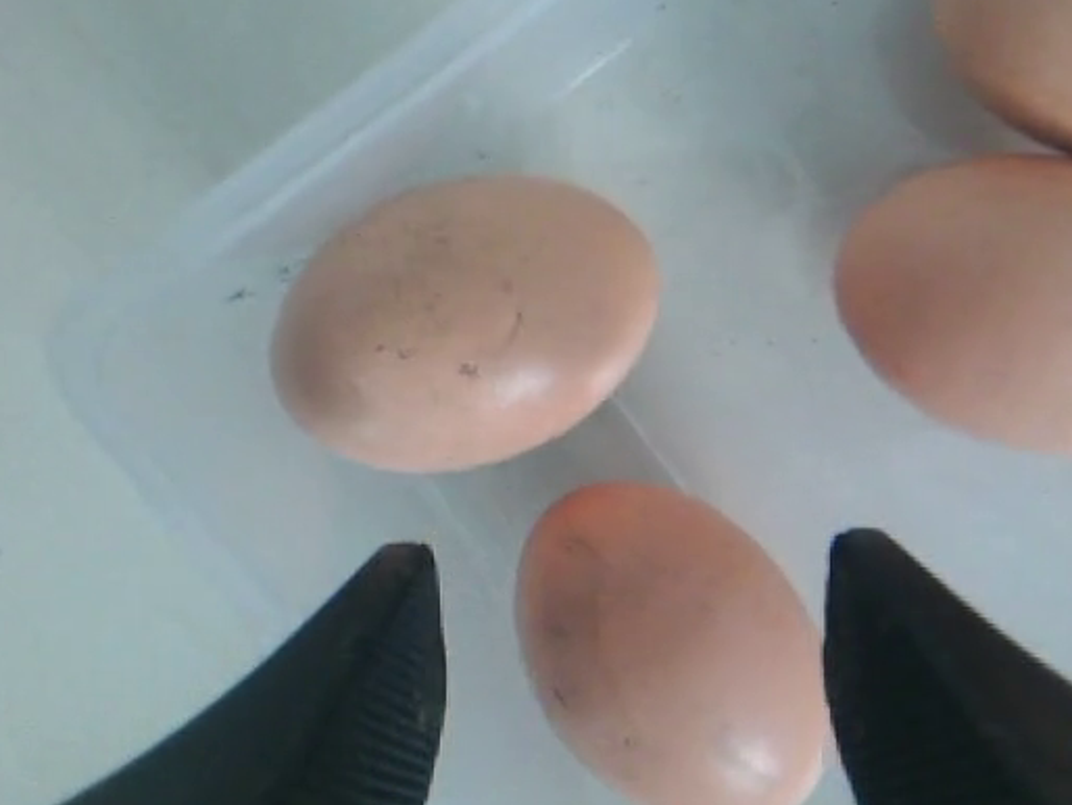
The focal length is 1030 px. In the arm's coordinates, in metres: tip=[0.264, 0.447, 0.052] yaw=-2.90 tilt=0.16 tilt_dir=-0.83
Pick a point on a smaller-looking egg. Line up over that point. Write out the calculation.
Smaller-looking egg: pixel (476, 313)
Spot straight below the gripper: (640, 522)
Error right in the image ≈ -0.023 m
Error up in the image ≈ 0.030 m
Image right, in the arm's axes = (cos(yaw), sin(yaw)) = (cos(-2.90), sin(-2.90)) = (-0.971, -0.239)
Image up, in the arm's axes = (-sin(yaw), cos(yaw)) = (0.239, -0.971)
Move = error right × image right + error up × image up = -0.023 × (-0.971, -0.239) + 0.030 × (0.239, -0.971) = (0.030, -0.024) m
Goal = tip + move = (0.264, 0.447) + (0.030, -0.024) = (0.294, 0.423) m
Length of the move = √(0.030² + (-0.024)²) = 0.038 m
Lined up before the move (within 0.02 m)? 0.038 ≥ 0.02, so no
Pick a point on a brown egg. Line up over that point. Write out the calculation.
Brown egg: pixel (1054, 305)
Spot straight below the gripper: (640, 522)
Error right in the image ≈ 0.053 m
Error up in the image ≈ 0.034 m
Image right, in the arm's axes = (cos(yaw), sin(yaw)) = (cos(-2.90), sin(-2.90)) = (-0.971, -0.239)
Image up, in the arm's axes = (-sin(yaw), cos(yaw)) = (0.239, -0.971)
Move = error right × image right + error up × image up = 0.053 × (-0.971, -0.239) + 0.034 × (0.239, -0.971) = (-0.043, -0.046) m
Goal = tip + move = (0.264, 0.447) + (-0.043, -0.046) = (0.221, 0.401) m
Length of the move = √((-0.043)² + (-0.046)²) = 0.063 m
Lined up before the move (within 0.02 m)? 0.063 ≥ 0.02, so no
